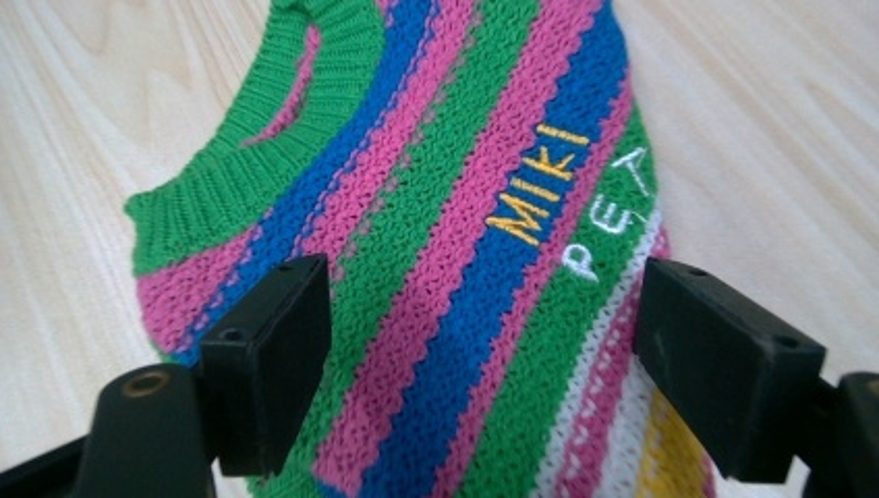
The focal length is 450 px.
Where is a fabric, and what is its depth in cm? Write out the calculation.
Location: (428, 148)
Edge pixels: (135, 249), (666, 249)
Apparent size = 666 − 135 = 531 px
Actual size ≈ 13.5 cm
Depth = focal length × actual size ÷ apparent size = 450 × 13.5 ÷ 531 = 11.4 cm
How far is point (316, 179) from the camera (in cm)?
10.6
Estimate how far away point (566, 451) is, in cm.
8.3
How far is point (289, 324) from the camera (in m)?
0.072
